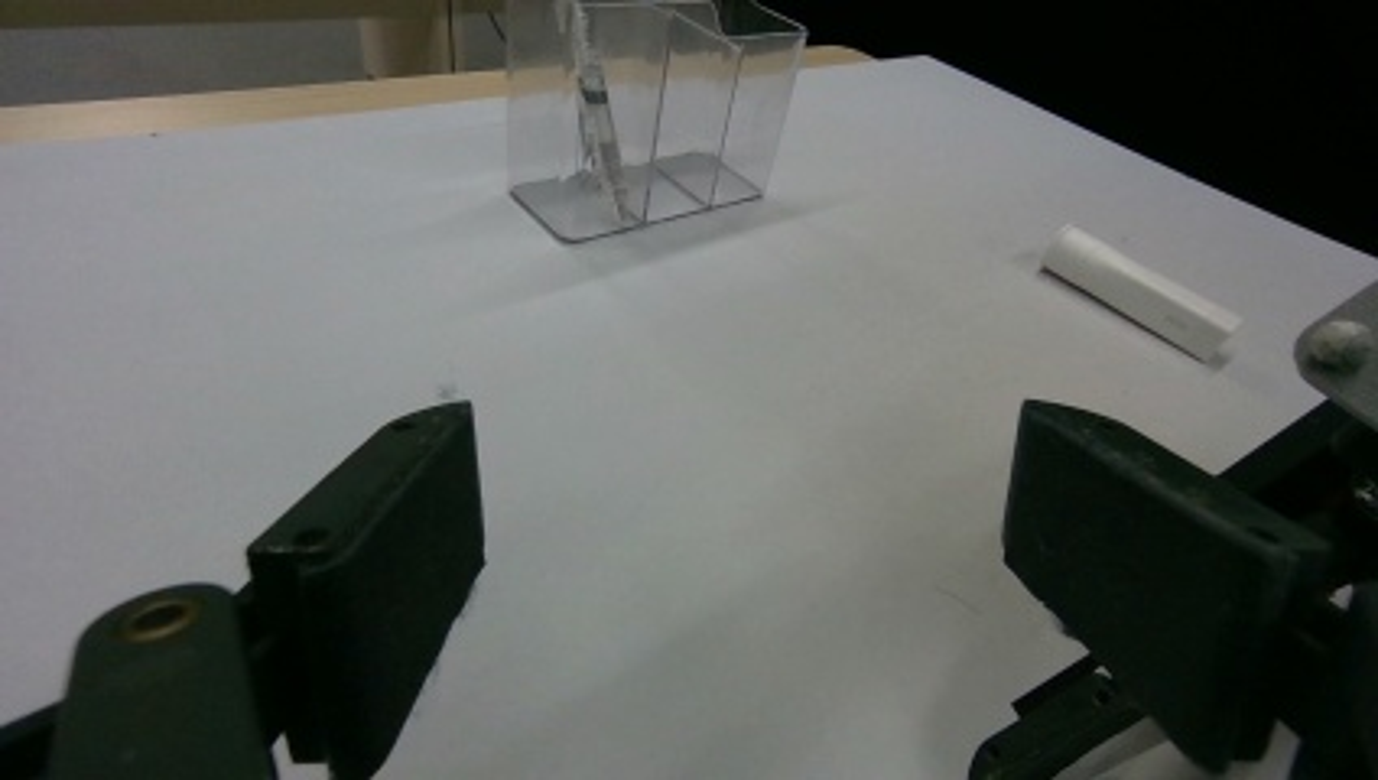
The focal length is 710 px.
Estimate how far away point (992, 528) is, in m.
0.231
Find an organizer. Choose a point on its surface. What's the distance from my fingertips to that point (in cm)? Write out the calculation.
Where the fingertips would meet: pixel (752, 430), depth: about 11.2 cm
Organizer: pixel (651, 82), depth: about 28.7 cm
Forward = object depth - fingertip depth = 28.7 - 11.2 = 17.5 cm
Right of the fingertips: about -2.4 cm
Down from the fingertips: about -13.2 cm
Total distance = sqrt(forward^2 + right^2 + down^2) = sqrt(17.5^2 + (-2.4)^2 + (-13.2)^2) = 22.1 cm
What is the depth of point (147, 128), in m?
0.375
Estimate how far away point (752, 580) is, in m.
0.202
